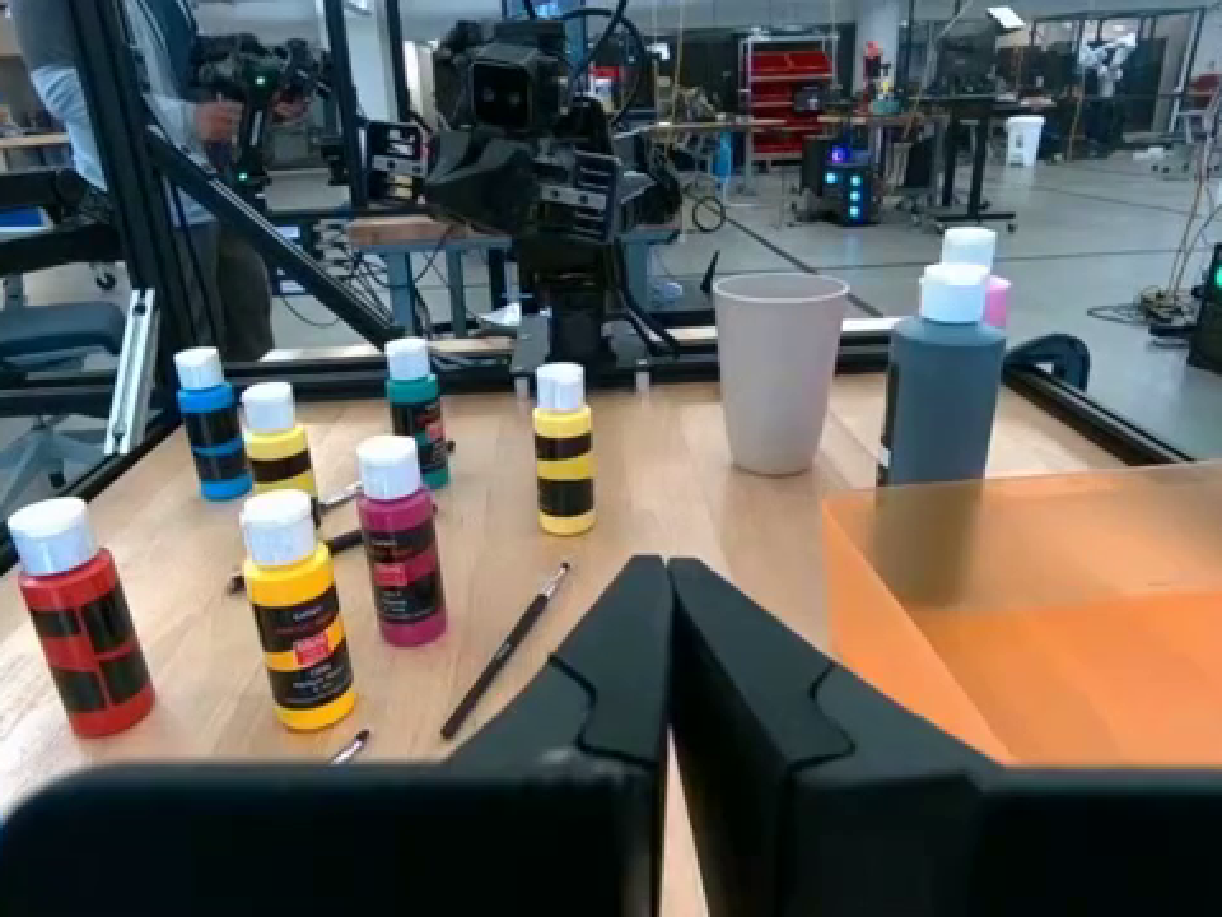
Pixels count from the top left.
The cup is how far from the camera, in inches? 20.6 inches
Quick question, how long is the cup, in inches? 5.5 inches
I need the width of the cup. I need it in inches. 2.8 inches
